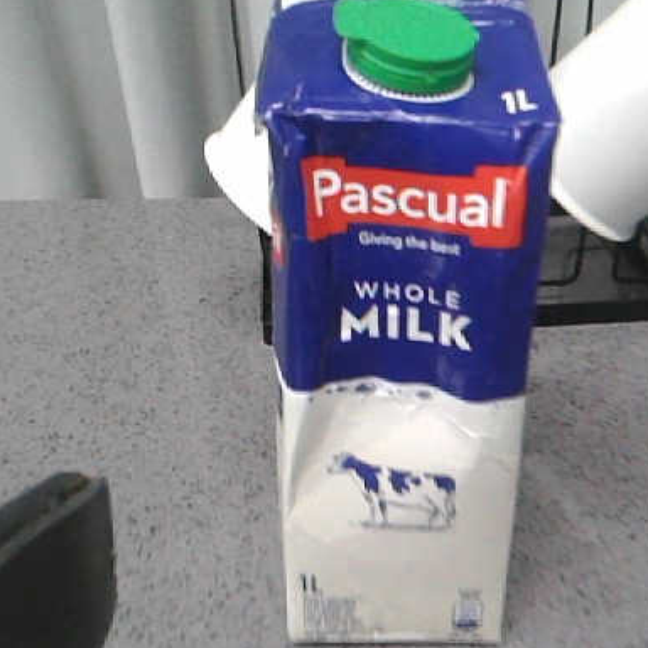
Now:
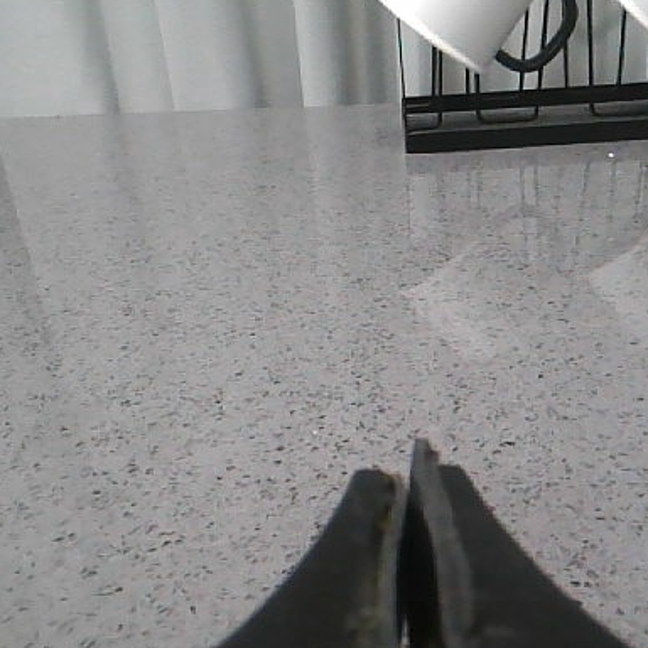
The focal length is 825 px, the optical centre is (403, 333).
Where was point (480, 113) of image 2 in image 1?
hidden
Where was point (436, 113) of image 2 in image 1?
hidden
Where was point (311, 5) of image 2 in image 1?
[144, 74]
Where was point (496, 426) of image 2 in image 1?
out of view
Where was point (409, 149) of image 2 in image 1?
[267, 334]
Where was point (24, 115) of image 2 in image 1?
out of view
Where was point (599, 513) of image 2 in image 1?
out of view
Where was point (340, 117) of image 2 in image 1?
[186, 229]
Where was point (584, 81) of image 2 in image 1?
hidden
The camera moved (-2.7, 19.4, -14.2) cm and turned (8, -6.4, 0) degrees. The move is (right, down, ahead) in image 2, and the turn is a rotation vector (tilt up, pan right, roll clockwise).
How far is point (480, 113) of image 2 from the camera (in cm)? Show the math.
Same point in image 1: hidden, so can't triangulate
Estimated depth ~ 66.1 cm
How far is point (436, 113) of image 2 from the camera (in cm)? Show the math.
Same point in image 1: hidden, so can't triangulate
Estimated depth ~ 67.6 cm
